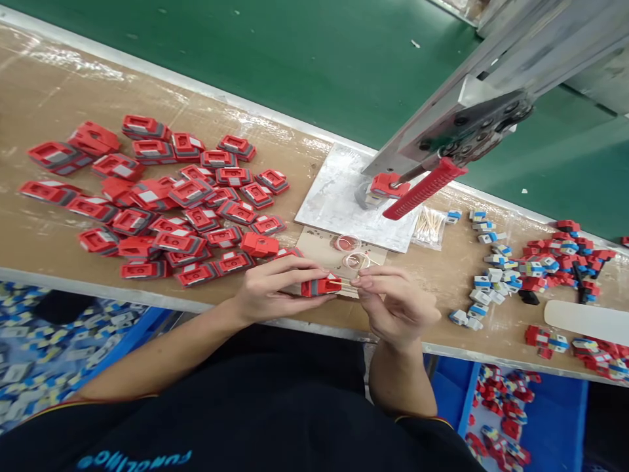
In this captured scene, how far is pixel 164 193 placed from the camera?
0.264 metres

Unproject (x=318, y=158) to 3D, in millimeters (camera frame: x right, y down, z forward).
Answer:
(8, -174, 346)

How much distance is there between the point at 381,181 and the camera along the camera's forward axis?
0.256 metres

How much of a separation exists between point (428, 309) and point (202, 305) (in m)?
0.283

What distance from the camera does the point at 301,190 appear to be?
0.341 m

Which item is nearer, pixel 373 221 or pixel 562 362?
pixel 373 221

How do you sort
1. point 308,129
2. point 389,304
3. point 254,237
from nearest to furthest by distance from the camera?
point 389,304, point 254,237, point 308,129

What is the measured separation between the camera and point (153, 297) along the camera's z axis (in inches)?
11.35

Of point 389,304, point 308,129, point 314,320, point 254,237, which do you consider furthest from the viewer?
point 308,129

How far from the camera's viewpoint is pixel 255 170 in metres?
0.332

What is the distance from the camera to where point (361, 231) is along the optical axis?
327mm

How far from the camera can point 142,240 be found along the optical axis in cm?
26.9

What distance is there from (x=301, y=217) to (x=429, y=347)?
0.371m

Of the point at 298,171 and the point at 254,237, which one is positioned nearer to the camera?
the point at 254,237

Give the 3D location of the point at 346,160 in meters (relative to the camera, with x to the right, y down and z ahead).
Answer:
(0.055, -0.169, 0.345)

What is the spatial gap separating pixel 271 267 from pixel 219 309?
0.105 metres

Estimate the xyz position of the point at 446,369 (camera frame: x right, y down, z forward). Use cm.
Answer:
(36.0, 47.9, 52.6)

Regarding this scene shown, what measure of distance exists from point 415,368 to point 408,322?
12.2cm

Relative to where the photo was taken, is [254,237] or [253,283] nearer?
[253,283]

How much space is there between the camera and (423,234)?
35.4 centimetres

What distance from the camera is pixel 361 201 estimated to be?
0.334m

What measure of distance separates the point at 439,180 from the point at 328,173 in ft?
0.668

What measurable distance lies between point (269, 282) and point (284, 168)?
246 millimetres
